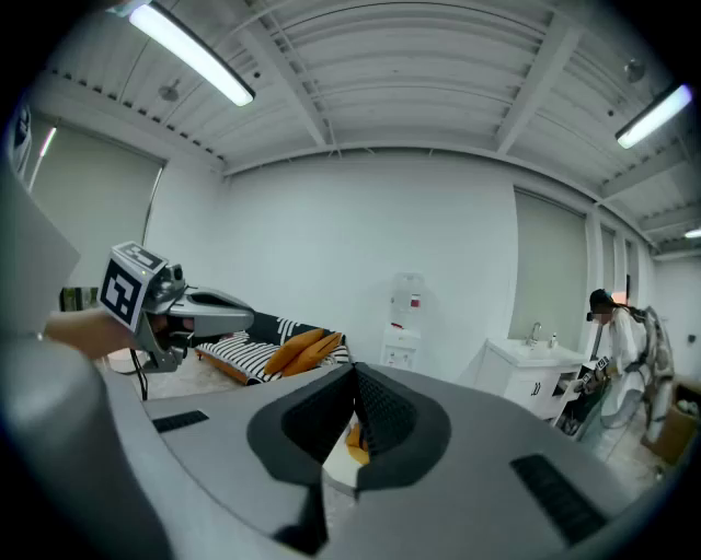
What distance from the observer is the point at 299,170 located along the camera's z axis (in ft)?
6.041

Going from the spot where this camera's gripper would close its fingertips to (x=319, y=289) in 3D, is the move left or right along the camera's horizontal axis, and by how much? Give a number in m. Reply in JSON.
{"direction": "left", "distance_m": 0.354}

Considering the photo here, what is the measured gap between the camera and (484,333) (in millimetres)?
1298

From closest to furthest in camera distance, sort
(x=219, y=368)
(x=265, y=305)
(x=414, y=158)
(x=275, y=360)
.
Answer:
(x=275, y=360) < (x=219, y=368) < (x=414, y=158) < (x=265, y=305)

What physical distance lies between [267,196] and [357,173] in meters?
1.242

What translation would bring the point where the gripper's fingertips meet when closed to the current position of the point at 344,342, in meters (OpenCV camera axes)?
(-0.087, 0.575, 1.523)

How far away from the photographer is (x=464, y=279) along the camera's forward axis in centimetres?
136.7

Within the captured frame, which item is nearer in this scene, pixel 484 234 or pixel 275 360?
pixel 275 360

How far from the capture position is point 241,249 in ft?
6.628

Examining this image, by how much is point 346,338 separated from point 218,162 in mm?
3232

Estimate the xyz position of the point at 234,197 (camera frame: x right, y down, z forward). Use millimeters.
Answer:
(-1883, -1337, 2131)

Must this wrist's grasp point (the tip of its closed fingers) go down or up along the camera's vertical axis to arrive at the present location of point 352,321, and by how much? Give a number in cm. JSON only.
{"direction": "down", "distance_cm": 34.1}

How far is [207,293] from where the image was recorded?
180mm

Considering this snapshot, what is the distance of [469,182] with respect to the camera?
1.350 meters

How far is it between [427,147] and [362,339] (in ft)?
6.842

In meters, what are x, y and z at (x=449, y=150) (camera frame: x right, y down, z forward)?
(1.058, -1.452, 1.393)

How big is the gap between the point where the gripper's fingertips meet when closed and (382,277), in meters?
1.483

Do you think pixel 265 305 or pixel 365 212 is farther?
pixel 265 305

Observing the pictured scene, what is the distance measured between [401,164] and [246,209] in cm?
212.4

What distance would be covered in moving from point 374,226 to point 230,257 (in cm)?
205.5

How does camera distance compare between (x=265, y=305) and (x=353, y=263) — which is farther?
(x=265, y=305)

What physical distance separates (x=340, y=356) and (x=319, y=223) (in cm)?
136.0

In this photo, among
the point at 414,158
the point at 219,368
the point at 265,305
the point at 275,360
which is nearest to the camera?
the point at 275,360

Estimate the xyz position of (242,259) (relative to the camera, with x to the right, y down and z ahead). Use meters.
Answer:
(-1.516, -0.298, 2.006)

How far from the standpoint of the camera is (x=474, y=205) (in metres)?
1.343

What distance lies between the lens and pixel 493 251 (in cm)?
129.8

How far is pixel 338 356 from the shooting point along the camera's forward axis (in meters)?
1.324
